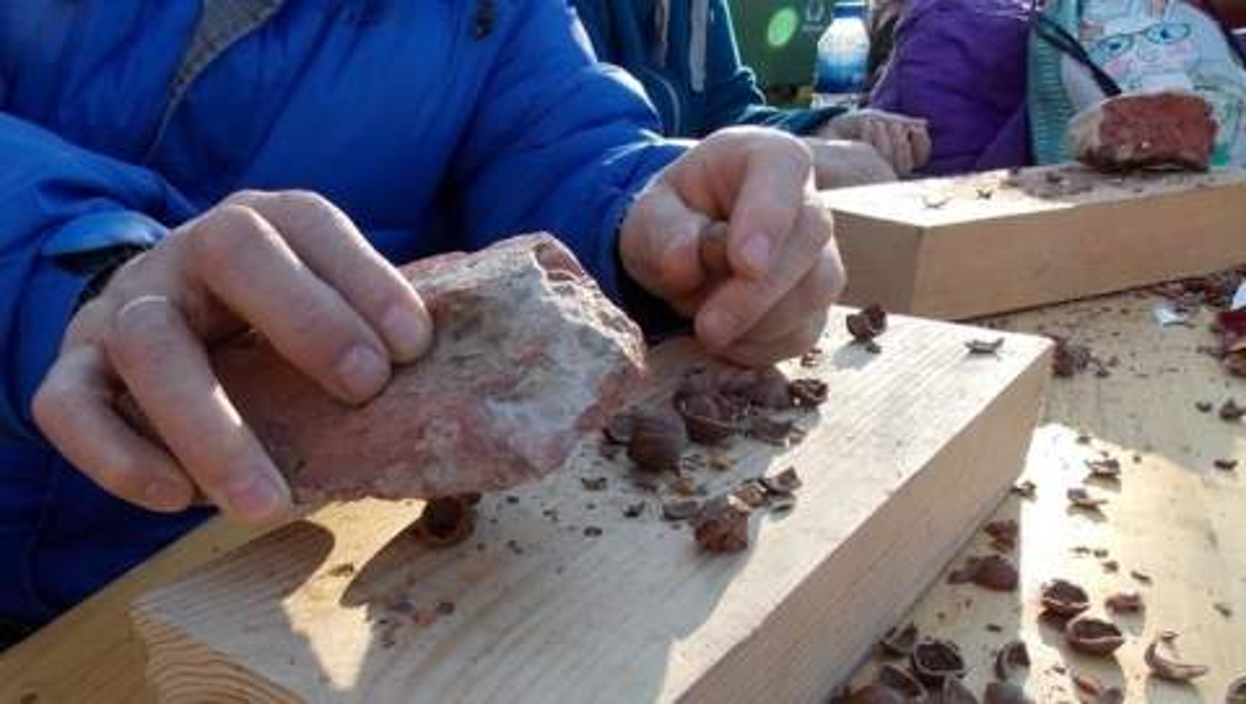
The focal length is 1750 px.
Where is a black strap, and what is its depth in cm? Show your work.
Position in the image: (1075, 53)
Edge pixels: (1037, 16), (1122, 92)
Apparent span = sqrt((1122 - 1037)^2 + (92 - 16)^2) = 114 px
Physical span: about 9.0 cm
Distance = focal length * physical span / apparent span = 1750 * 9.0 / 114 = 138.2 cm
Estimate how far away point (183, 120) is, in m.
0.830
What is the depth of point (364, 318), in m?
0.609
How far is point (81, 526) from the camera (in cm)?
81.2
